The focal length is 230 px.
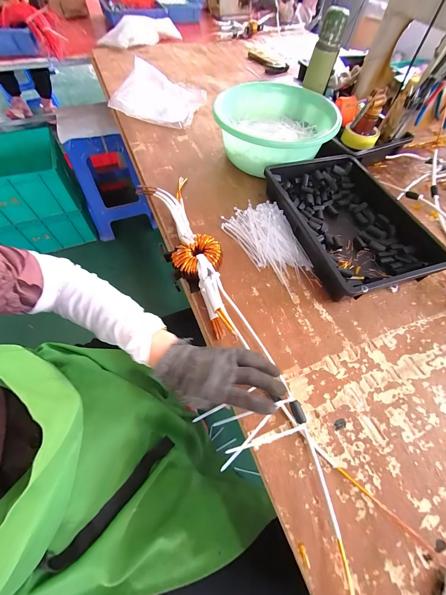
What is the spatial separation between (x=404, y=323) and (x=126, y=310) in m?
0.48

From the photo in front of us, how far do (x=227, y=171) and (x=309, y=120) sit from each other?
28.0 centimetres

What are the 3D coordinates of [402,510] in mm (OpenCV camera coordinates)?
(226, 269, 293)

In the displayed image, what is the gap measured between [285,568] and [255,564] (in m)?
0.05

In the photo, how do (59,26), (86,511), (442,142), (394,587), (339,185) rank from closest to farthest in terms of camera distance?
1. (394,587)
2. (86,511)
3. (339,185)
4. (442,142)
5. (59,26)

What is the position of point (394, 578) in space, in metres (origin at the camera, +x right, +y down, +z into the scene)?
(0.194, 0.317, 0.262)

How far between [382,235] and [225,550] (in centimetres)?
66.2

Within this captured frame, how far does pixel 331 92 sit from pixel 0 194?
1.39m

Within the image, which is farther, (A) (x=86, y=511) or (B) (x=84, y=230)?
(B) (x=84, y=230)

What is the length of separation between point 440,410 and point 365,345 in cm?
13.1

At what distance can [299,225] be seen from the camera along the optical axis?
1.559 feet

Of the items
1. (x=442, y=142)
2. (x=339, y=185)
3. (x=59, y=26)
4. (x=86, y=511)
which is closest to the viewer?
(x=86, y=511)

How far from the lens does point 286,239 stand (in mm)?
492

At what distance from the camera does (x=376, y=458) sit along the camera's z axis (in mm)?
320

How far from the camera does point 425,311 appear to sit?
444 mm

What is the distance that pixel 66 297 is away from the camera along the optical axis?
32.8cm

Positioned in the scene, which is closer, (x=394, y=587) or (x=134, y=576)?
(x=394, y=587)

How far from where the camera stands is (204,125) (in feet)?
2.48

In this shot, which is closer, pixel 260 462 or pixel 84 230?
pixel 260 462

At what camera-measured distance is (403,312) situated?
0.44 metres

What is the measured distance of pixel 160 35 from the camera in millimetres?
1074

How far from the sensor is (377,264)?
1.595ft

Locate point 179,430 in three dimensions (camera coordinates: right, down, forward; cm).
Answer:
(-10.0, 30.2, 52.9)
